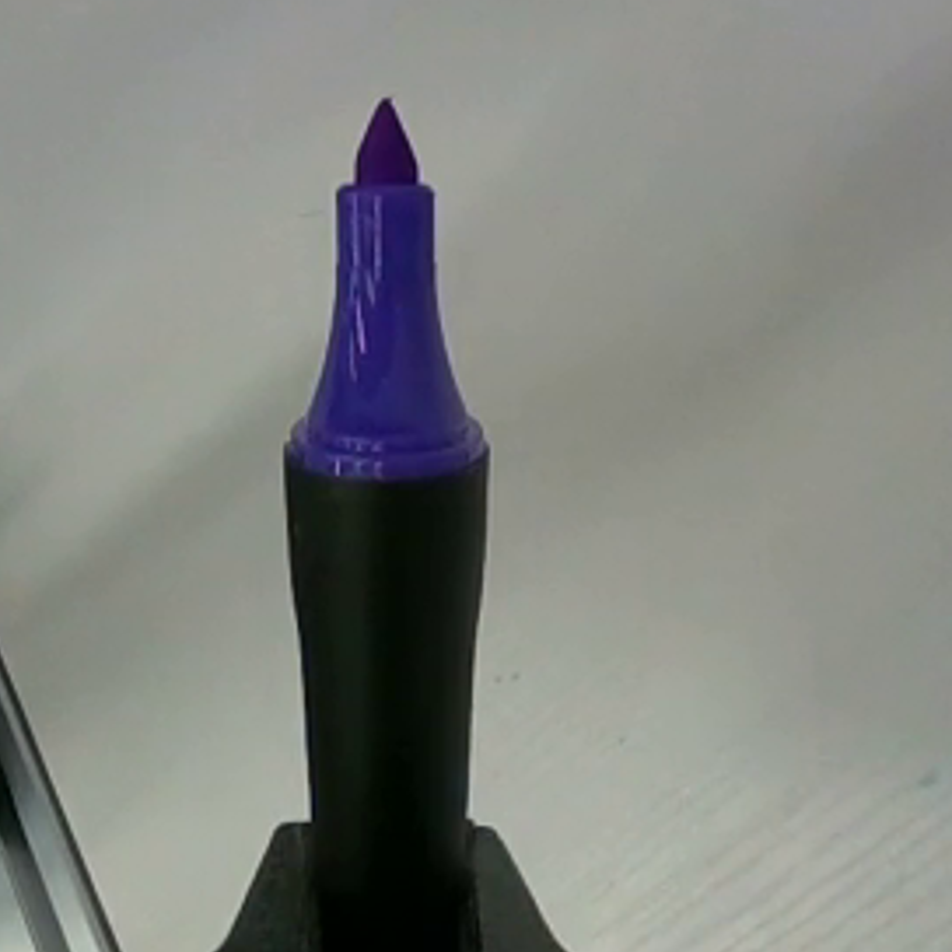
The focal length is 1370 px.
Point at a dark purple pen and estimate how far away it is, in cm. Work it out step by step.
Position in the image: (390, 446)
Edge pixels: (302, 665), (470, 665)
Apparent size = 470 - 302 = 168 px
True size: about 1.4 cm
Depth = focal length * true size / apparent size = 1370 * 1.4 / 168 = 11.4 cm
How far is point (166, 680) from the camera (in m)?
0.376
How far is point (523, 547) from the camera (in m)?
0.332
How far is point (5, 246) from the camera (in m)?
0.468
